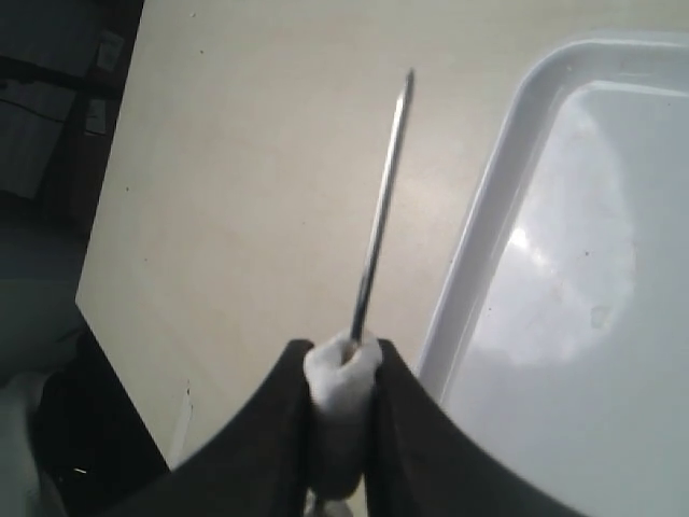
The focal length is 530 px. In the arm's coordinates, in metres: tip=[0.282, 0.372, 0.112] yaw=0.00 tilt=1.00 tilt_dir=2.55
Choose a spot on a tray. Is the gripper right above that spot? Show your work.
Tray: pixel (556, 355)
Spot straight below the gripper: (600, 354)
Gap right in the picture ≈ -0.017 m
Gap up in the picture ≈ -0.002 m
Picture right, in the arm's axes = (cos(yaw), sin(yaw)) = (cos(0.00), sin(0.00)) = (1.000, 0.000)
Picture up, in the arm's axes = (-sin(yaw), cos(yaw)) = (0.000, 1.000)
Move = gap right × picture right + gap up × picture up = -0.017 × (1.000, 0.000) + (-0.002) × (0.000, 1.000) = (-0.017, -0.002) m
Goal = tip + move = (0.282, 0.372) + (-0.017, -0.002) = (0.265, 0.370) m
Distance to move = √((-0.017)² + (-0.002)²) = 0.017 m
Lined up (within 0.02 m)? 0.017 < 0.02, so yes
